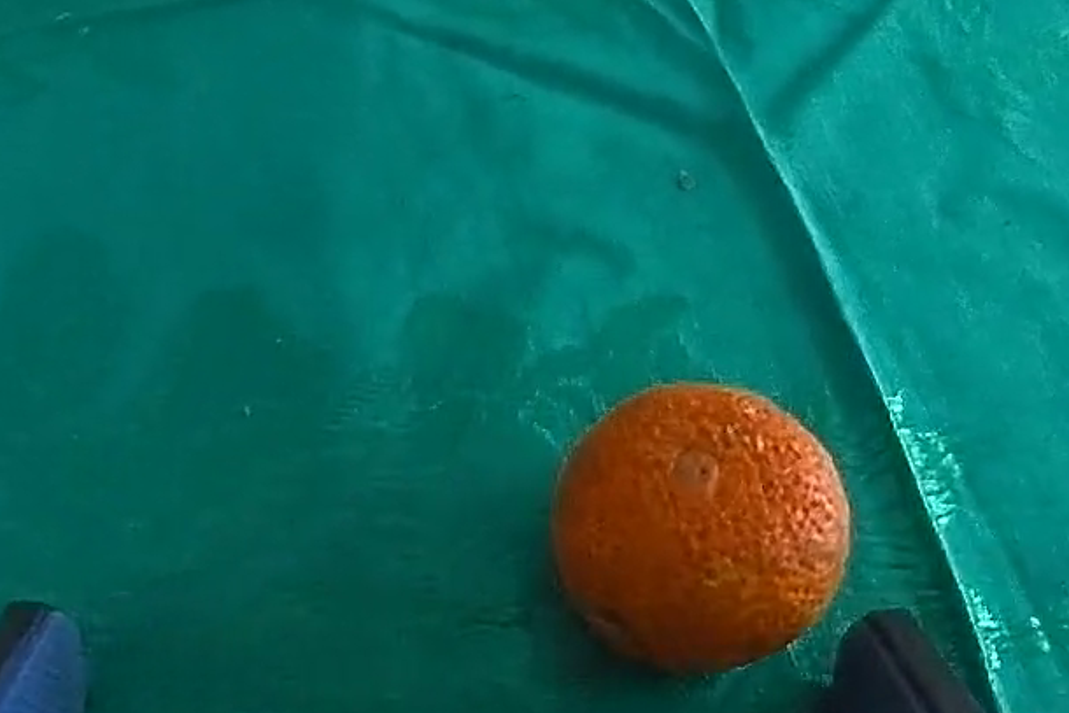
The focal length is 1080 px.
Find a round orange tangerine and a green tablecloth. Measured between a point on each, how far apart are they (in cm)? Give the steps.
Round orange tangerine: pixel (698, 528), depth ≈ 10.4 cm
Green tablecloth: pixel (291, 86), depth ≈ 17.7 cm
Difference in the image plane ≈ 7.9 cm
Depth difference = 17.7 - 10.4 = 7.3 cm
Distance = √(difference in the image plane² + depth difference²) = √(7.9² + 7.3²) = 10.8 cm
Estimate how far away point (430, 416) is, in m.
0.137
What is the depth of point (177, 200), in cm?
16.1
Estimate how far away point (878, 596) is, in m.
0.121
